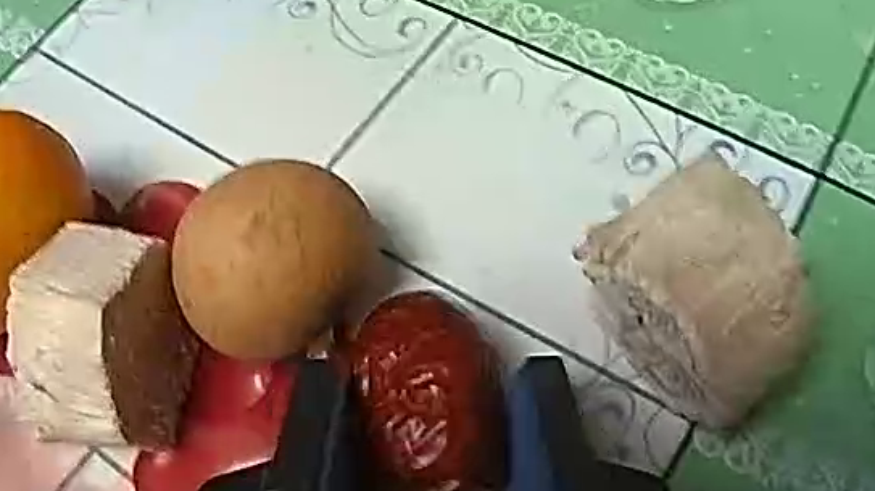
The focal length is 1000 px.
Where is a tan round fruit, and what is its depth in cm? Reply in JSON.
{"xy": [271, 245], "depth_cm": 12.1}
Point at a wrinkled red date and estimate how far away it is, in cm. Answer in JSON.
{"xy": [422, 375], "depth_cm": 11.7}
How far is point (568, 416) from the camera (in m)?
0.108
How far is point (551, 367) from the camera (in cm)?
11.7
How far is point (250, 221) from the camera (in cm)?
12.2
